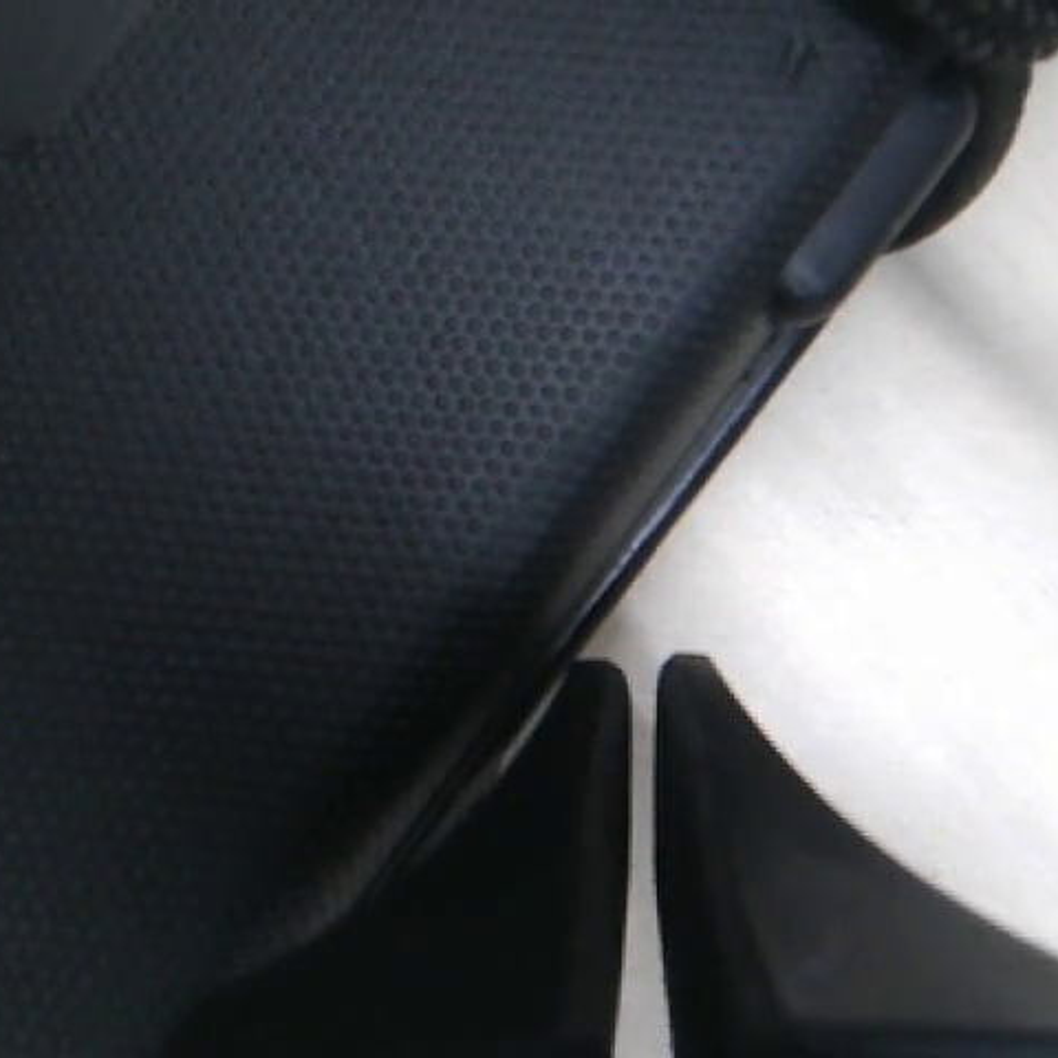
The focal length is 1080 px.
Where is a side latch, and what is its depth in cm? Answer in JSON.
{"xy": [867, 201], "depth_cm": 10.5}
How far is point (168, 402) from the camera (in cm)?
10.9
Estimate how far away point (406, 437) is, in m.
0.11
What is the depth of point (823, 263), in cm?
10.5
